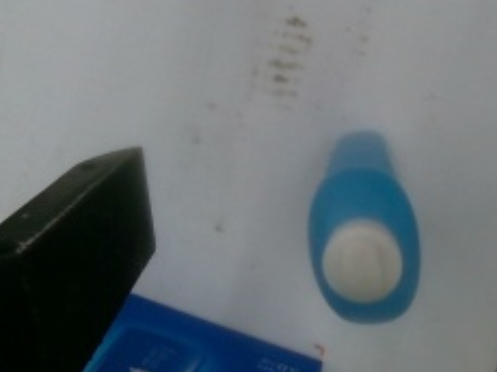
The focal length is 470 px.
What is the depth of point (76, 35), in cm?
38.7
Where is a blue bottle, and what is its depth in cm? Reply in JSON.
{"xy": [364, 234], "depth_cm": 19.2}
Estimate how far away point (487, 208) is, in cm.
37.1
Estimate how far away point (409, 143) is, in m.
0.37
